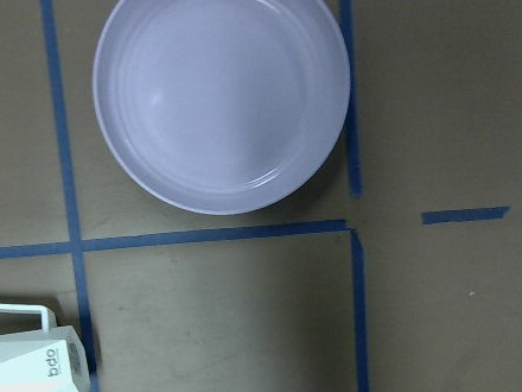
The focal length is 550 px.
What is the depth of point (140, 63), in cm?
44.1
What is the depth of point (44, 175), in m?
0.462
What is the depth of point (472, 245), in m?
0.469
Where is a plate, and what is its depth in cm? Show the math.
Position in the image: (222, 74)
Endpoints: (94, 89), (349, 89)
Size in the image = 349 − 94 = 255 px
Physical size ≈ 19.9 cm
Depth = focal length × physical size ÷ size in the image = 550 × 19.9 ÷ 255 = 42.9 cm
